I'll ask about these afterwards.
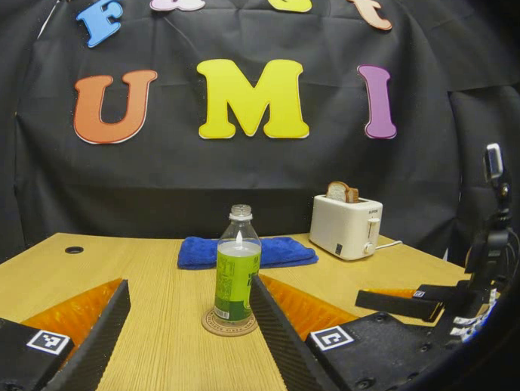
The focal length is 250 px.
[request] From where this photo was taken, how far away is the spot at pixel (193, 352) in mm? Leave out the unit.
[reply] 227
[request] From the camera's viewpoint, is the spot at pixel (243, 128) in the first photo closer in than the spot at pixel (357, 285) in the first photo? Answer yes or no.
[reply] No.
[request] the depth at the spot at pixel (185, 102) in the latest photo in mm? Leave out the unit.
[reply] 631
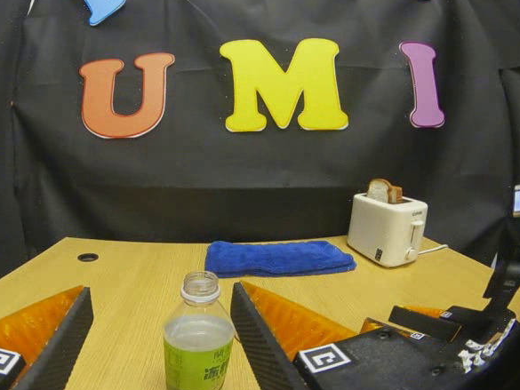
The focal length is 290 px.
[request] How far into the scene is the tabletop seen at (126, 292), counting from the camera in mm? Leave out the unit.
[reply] 441
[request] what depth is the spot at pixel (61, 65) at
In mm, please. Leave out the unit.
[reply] 616
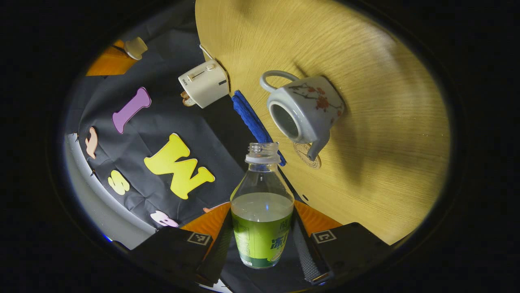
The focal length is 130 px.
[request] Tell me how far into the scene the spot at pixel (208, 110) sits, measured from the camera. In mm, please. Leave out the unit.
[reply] 562
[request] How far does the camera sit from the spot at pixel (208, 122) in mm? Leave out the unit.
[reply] 563
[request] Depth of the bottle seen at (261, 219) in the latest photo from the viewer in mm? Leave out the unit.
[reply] 89
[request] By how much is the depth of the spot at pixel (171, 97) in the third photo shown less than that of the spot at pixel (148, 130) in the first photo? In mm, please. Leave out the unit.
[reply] 143
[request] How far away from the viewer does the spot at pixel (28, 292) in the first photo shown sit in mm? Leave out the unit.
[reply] 240
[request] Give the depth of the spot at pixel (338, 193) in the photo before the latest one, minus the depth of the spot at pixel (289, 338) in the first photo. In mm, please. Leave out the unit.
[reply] 680
